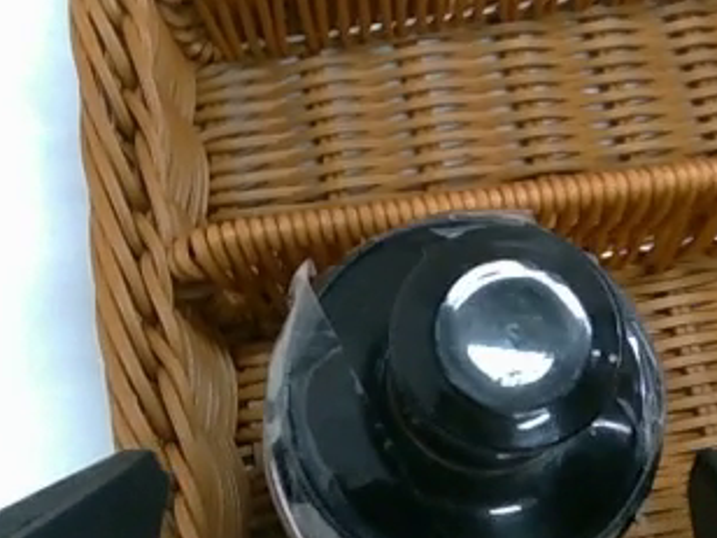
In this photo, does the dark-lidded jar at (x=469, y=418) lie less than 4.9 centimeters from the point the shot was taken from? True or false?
false
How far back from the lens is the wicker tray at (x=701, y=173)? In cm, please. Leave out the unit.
20.0
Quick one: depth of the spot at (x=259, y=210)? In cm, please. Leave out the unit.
25.8
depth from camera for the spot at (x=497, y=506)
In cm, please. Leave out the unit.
11.4
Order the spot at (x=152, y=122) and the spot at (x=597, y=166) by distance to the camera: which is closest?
spot at (x=152, y=122)
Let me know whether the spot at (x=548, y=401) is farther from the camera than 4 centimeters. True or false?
true
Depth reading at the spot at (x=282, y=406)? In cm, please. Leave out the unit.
12.6
